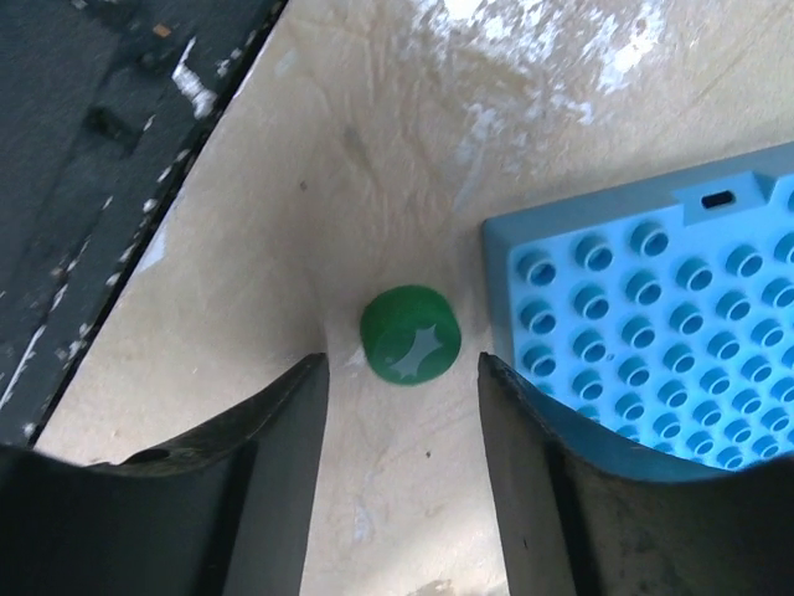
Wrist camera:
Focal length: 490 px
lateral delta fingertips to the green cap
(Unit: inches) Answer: Right 0.1 in
